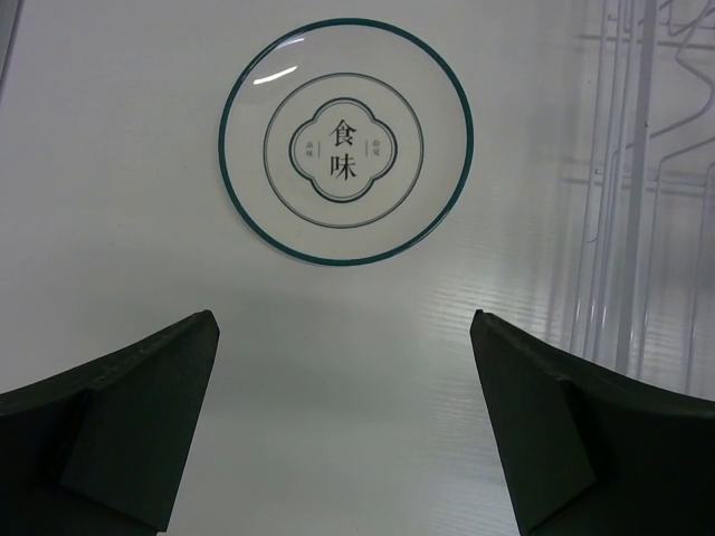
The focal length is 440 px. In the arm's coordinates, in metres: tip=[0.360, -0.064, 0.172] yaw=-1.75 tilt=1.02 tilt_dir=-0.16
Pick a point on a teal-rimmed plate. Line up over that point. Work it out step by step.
Teal-rimmed plate: pixel (346, 134)
Going straight down, the gripper lands at: (360, 329)
Gap right in the image ≈ -0.009 m
Gap up in the image ≈ 0.143 m
Image right, in the arm's axes = (cos(yaw), sin(yaw)) = (cos(-1.75), sin(-1.75)) = (-0.178, -0.984)
Image up, in the arm's axes = (-sin(yaw), cos(yaw)) = (0.984, -0.178)
Move = gap right × image right + gap up × image up = -0.009 × (-0.178, -0.984) + 0.143 × (0.984, -0.178) = (0.142, -0.017) m
Goal = tip + move = (0.360, -0.064) + (0.142, -0.017) = (0.502, -0.081) m
Distance to move = √(0.142² + (-0.017)²) = 0.143 m
Already lined up (within 0.02 m)? 0.143 ≥ 0.02, so no
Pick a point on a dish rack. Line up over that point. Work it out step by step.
Dish rack: pixel (644, 309)
Going straight down, the gripper lands at: (360, 329)
Gap right in the image ≈ 0.198 m
Gap up in the image ≈ 0.011 m
Image right, in the arm's axes = (cos(yaw), sin(yaw)) = (cos(-1.75), sin(-1.75)) = (-0.178, -0.984)
Image up, in the arm's axes = (-sin(yaw), cos(yaw)) = (0.984, -0.178)
Move = gap right × image right + gap up × image up = 0.198 × (-0.178, -0.984) + 0.011 × (0.984, -0.178) = (-0.024, -0.197) m
Goal = tip + move = (0.360, -0.064) + (-0.024, -0.197) = (0.336, -0.261) m
Distance to move = √((-0.024)² + (-0.197)²) = 0.198 m
Already lined up (within 0.02 m)? 0.198 ≥ 0.02, so no
